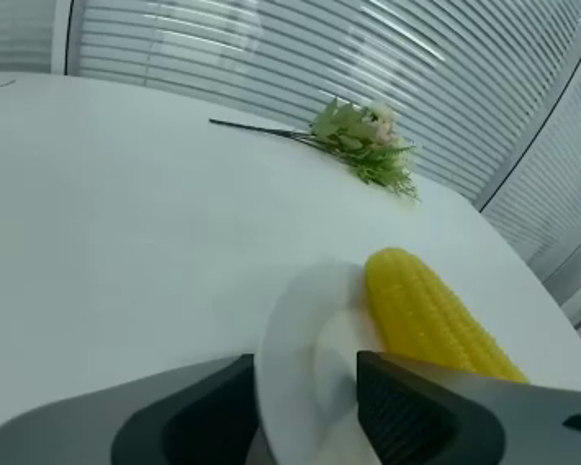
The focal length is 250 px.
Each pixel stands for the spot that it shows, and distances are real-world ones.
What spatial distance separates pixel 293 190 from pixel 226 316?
156mm

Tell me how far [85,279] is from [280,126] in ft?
1.215

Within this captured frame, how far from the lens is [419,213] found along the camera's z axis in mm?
324

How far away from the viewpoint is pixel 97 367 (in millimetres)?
82

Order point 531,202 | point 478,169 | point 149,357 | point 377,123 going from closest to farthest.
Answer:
1. point 149,357
2. point 377,123
3. point 478,169
4. point 531,202

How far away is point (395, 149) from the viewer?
0.355 meters

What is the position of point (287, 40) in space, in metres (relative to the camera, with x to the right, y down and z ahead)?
(-0.011, -0.321, 0.355)

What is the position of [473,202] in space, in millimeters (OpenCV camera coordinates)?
(542, -94, 620)

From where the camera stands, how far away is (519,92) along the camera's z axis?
1.337 feet

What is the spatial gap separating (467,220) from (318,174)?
319 millimetres

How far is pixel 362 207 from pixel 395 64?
32.5cm

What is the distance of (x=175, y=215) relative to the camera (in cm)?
16.7

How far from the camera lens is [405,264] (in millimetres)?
147

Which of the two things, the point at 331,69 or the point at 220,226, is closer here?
the point at 220,226

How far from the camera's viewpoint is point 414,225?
0.946ft

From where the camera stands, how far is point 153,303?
114 mm

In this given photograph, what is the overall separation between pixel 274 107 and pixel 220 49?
0.445 ft

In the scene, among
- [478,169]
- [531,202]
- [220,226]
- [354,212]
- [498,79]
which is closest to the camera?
[220,226]

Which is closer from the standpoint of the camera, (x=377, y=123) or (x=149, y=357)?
(x=149, y=357)

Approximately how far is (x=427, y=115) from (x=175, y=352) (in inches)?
22.65

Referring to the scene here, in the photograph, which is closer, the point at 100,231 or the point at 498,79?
the point at 100,231

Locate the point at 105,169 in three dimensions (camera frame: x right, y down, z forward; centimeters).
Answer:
(-15.4, -5.2, 17.9)

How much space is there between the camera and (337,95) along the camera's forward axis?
421mm
